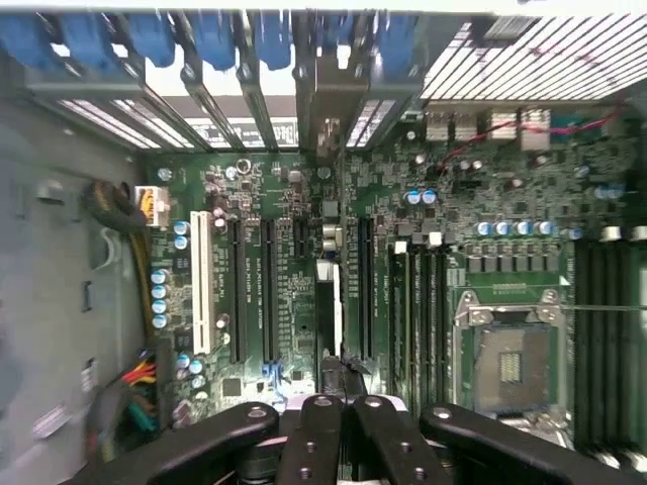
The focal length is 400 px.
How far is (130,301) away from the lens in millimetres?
235

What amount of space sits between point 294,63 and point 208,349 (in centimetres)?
17.1

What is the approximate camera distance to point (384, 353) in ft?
0.842

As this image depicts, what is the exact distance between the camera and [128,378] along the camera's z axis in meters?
0.207

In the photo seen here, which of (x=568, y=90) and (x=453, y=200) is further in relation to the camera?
(x=453, y=200)

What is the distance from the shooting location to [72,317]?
7.07 inches

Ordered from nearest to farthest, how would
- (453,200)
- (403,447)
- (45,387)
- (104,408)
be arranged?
(403,447)
(45,387)
(104,408)
(453,200)

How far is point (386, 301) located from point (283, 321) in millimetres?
67

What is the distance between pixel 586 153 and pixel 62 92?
0.296 m

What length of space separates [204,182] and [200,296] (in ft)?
0.234

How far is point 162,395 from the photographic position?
23.2cm

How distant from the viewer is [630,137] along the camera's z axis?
26.2 centimetres

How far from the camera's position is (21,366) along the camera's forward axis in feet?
0.480

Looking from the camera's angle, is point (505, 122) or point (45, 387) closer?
point (45, 387)

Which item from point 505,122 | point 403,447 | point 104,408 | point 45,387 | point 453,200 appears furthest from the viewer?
point 453,200

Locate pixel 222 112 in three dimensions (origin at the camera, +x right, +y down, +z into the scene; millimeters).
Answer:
(-45, -61, 178)

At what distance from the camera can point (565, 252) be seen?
261mm

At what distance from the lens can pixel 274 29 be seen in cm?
12.6

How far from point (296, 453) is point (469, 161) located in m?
0.220

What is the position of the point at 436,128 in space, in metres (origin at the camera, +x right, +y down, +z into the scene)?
(0.069, -0.072, 0.240)

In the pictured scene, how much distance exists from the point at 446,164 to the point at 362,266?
0.084 metres

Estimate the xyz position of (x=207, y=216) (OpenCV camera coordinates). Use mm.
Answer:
(-69, -18, 241)

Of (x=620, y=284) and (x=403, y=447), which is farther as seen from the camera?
(x=620, y=284)
